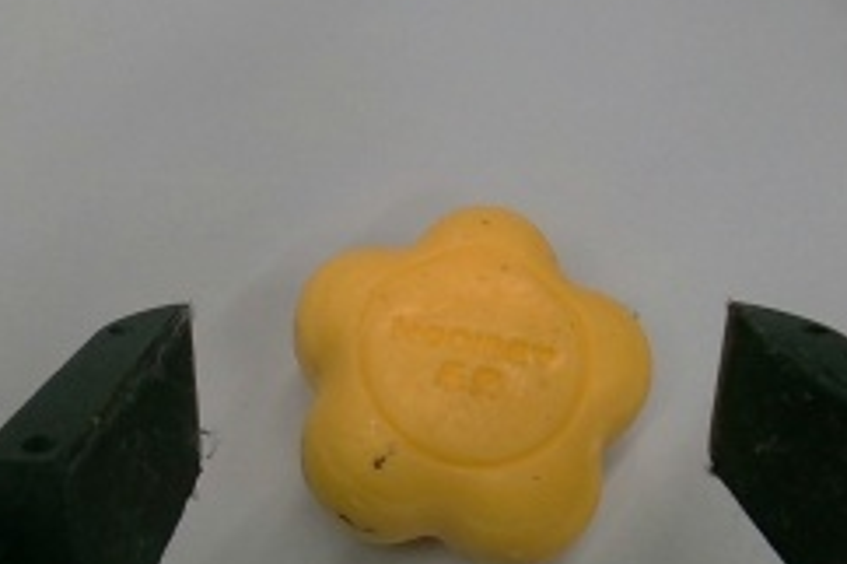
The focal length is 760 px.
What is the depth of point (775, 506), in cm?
8.7
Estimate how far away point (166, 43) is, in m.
0.198
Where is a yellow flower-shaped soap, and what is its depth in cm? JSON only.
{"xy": [474, 362], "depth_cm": 12.7}
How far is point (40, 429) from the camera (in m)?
0.070
